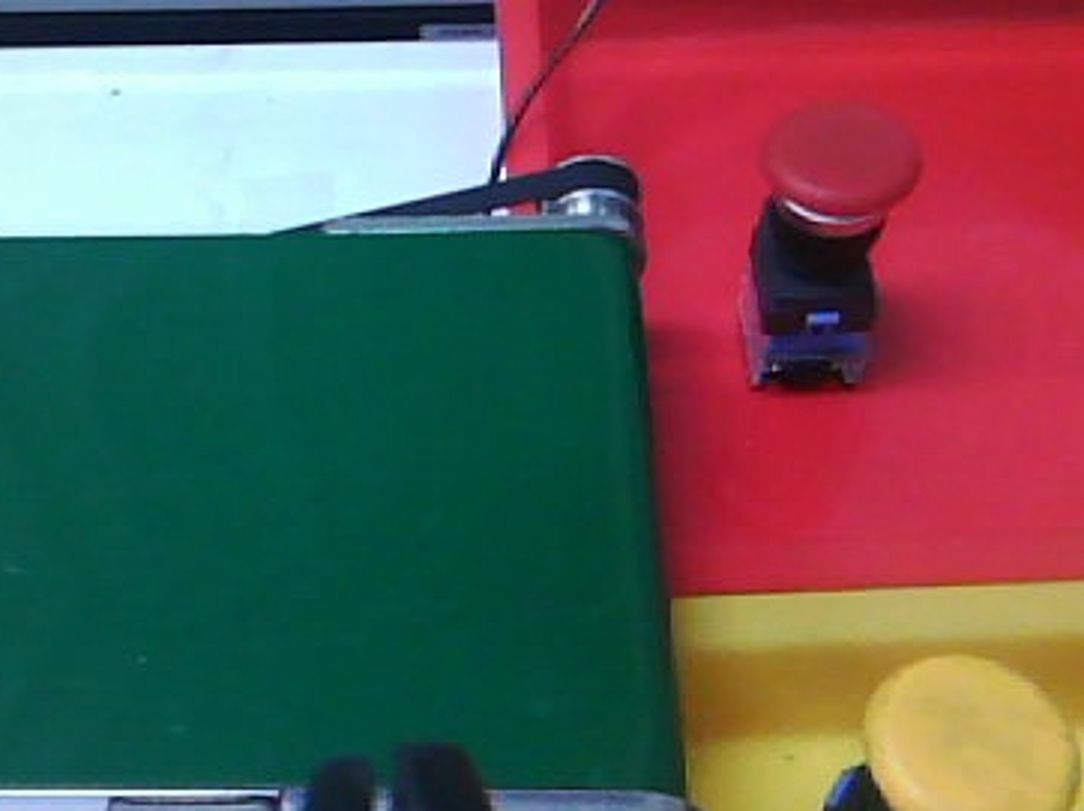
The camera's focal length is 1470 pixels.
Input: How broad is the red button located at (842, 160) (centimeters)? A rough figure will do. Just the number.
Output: 4
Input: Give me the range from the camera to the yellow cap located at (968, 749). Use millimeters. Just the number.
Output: 267
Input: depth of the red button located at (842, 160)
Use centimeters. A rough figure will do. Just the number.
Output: 36
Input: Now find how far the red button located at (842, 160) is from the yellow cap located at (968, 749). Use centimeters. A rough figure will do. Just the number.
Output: 16
